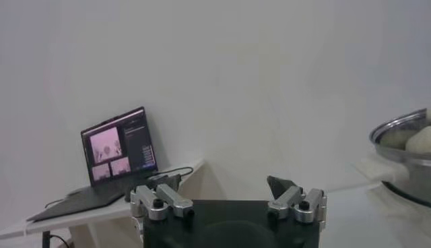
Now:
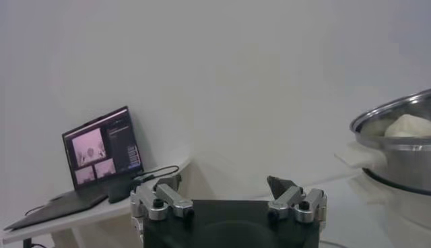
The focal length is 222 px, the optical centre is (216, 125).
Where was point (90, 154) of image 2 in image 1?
[107, 152]
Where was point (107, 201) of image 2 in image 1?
[123, 199]
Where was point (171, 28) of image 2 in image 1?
[189, 31]
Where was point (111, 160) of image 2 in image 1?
[126, 158]
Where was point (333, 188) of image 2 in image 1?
[348, 197]
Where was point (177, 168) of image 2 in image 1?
[191, 169]
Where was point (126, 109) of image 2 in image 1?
[143, 110]
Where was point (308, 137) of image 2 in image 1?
[324, 143]
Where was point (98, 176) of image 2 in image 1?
[114, 174]
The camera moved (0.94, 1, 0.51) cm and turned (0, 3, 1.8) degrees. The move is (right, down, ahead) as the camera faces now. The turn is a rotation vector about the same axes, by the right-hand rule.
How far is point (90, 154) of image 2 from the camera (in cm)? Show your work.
Same point in image 1: (107, 152)
Lens distortion: small
Without the rotation = (107, 152) rotated by (0, -3, -1.8) degrees = (93, 156)
Disparity in x = 93 − 90 = 3 px, too small to triangulate
Estimated depth ≈ 91.7 cm
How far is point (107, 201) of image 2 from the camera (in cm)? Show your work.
Same point in image 1: (123, 199)
Lens distortion: small
Without the rotation = (123, 199) rotated by (0, -3, -1.8) degrees = (111, 204)
Disparity in x = 111 − 107 = 4 px, too small to triangulate
Estimated depth ≈ 60.1 cm
